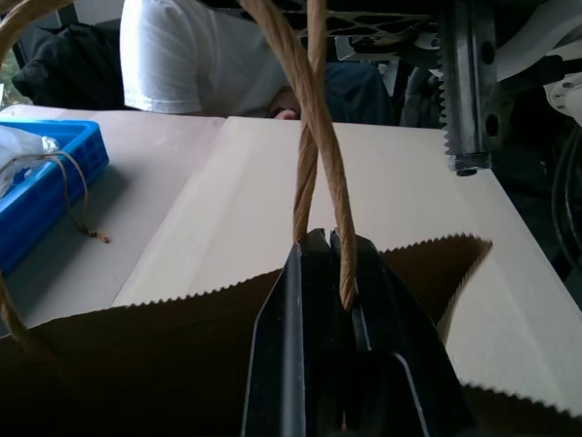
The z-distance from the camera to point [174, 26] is 721 millimetres.
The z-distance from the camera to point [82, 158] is 416 millimetres.
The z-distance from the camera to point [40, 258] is 341 millimetres.
